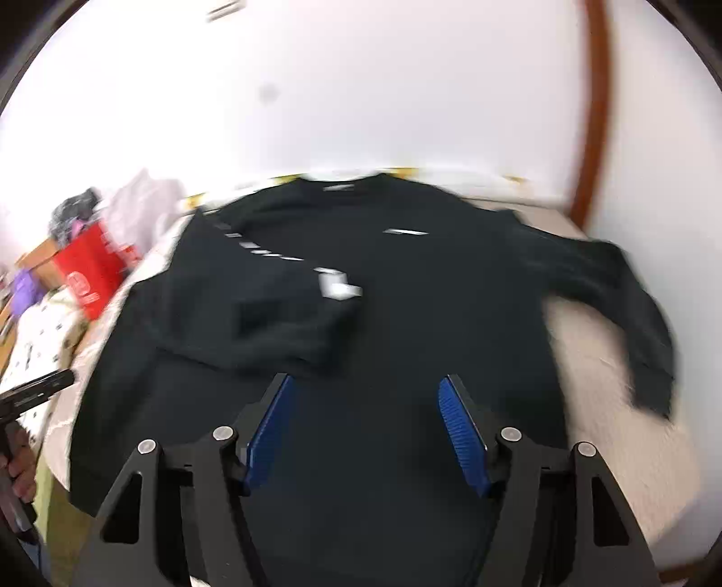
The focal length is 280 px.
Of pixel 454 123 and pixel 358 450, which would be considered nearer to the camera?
pixel 358 450

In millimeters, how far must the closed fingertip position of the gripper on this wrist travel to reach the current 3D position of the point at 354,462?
102

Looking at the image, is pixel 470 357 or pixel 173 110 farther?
pixel 173 110

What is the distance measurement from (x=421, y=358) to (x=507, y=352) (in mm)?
84

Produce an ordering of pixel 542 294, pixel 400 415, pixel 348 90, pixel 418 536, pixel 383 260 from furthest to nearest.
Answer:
pixel 348 90, pixel 383 260, pixel 542 294, pixel 400 415, pixel 418 536

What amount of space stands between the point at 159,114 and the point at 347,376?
755 mm

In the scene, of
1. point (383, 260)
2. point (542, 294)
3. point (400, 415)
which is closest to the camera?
point (400, 415)

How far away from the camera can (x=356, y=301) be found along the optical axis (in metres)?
0.31

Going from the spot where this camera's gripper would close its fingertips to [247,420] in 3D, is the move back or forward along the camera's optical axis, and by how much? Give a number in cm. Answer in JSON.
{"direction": "back", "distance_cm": 4.7}

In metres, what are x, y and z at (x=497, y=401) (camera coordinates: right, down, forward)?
(0.112, 0.082, 0.207)

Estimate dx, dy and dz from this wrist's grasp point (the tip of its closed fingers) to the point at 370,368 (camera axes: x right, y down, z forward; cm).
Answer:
(0.4, 2.2, 11.9)

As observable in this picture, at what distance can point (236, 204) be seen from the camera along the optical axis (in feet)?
1.68

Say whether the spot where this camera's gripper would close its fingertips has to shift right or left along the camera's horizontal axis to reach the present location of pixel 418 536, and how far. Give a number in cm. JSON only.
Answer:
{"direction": "right", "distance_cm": 3.8}

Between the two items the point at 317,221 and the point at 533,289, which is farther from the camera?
the point at 317,221

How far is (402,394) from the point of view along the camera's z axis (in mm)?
226

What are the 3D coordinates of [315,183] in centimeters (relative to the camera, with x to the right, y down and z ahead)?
(-10.0, -24.7, 53.3)

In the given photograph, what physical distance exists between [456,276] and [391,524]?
27.9 centimetres

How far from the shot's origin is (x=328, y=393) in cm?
23.3

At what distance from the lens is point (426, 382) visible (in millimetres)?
232

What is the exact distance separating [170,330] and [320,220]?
1.024 ft

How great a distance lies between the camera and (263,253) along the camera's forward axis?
1.330 feet

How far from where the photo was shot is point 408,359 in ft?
0.83

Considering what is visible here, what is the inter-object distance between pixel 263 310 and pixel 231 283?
0.08 metres

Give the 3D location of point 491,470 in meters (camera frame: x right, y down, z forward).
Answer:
(0.036, 0.047, 0.063)

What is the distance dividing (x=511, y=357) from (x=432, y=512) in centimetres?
15.4

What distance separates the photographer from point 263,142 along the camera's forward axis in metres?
0.52

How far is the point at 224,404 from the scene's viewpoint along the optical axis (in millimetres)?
232
